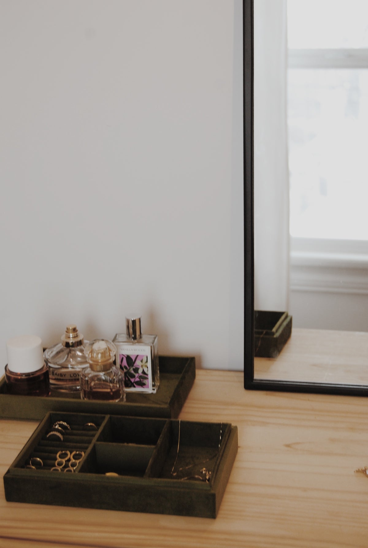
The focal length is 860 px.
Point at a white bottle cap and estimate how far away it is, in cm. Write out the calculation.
Position in the image: (24, 354)
Edges: (18, 372), (31, 335)
Size in the image = √((31 - 18)² + (372 - 335)²) = 39 px
Physical size ≈ 5.0 cm
Depth = focal length × physical size / size in the image = 860 × 5.0 / 39 = 110.3 cm
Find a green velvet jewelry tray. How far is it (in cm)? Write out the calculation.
Position in the image: (135, 463)
Edges: (9, 468), (232, 463)
Size in the image = √((232 - 9)² + (468 - 463)²) = 223 px
Physical size ≈ 24.9 cm
Depth = focal length × physical size / size in the image = 860 × 24.9 / 223 = 96.0 cm
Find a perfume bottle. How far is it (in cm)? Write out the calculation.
Position in the image: (137, 358)
Edges: (129, 317), (145, 392)
Size in the image = √((145 - 129)² + (392 - 317)²) = 77 px
Physical size ≈ 9.8 cm
Depth = focal length × physical size / size in the image = 860 × 9.8 / 77 = 109.5 cm
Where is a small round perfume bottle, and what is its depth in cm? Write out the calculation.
Position in the image: (67, 361)
Edges: (62, 391), (72, 323)
Size in the image = √((72 - 62)² + (391 - 323)²) = 69 px
Physical size ≈ 8.9 cm
Depth = focal length × physical size / size in the image = 860 × 8.9 / 69 = 110.9 cm
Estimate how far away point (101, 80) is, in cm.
112.5
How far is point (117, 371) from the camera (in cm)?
107.2
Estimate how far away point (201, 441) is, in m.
1.01
